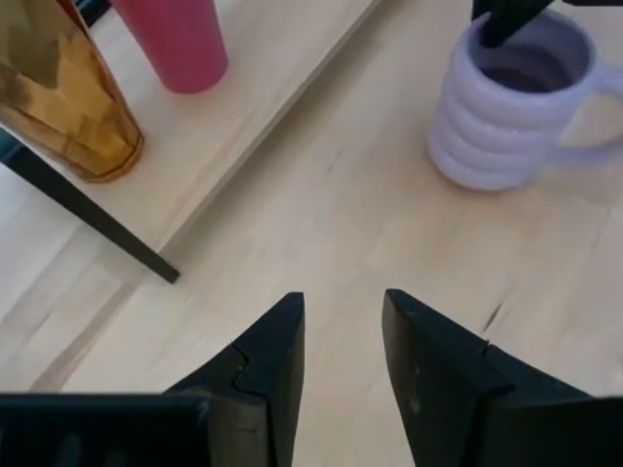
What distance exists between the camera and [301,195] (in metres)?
0.354

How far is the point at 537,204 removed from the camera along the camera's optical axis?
13.44 inches

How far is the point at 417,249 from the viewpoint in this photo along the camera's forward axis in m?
0.331

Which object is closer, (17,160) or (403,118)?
(17,160)

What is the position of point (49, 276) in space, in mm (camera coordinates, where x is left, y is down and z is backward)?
(215, 36, -334)

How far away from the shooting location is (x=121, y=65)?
0.361 m

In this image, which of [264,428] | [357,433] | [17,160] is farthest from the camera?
[357,433]

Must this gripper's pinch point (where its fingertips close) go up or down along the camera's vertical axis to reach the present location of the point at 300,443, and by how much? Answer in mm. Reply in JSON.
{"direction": "down", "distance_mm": 121}

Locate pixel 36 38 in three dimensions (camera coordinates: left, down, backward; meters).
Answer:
(0.135, -0.096, -0.200)

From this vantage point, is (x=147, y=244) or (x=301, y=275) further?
(x=301, y=275)

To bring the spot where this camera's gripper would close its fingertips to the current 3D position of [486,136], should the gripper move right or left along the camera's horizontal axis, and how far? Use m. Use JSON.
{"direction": "right", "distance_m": 0.107}

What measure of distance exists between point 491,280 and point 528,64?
0.153 meters

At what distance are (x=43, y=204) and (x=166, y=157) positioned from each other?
0.137 meters

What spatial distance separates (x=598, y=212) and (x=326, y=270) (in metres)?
0.220

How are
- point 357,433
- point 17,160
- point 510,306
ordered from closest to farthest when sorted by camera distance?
1. point 17,160
2. point 357,433
3. point 510,306

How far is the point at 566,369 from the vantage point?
0.956 feet

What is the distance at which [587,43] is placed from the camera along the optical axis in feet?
0.828

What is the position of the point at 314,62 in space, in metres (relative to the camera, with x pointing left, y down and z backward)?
(-0.002, -0.141, -0.348)

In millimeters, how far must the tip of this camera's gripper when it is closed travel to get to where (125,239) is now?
183

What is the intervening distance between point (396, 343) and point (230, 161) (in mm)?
249

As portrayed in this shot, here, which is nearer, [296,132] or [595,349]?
[595,349]

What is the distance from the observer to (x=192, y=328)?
31.3 centimetres

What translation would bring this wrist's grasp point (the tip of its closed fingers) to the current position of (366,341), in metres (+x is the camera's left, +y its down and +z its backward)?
(-0.034, 0.058, -0.195)

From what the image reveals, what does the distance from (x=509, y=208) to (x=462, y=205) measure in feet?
0.119

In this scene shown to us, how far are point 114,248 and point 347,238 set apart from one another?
192mm

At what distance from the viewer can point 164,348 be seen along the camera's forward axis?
0.308 m

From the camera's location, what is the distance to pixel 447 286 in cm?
31.8
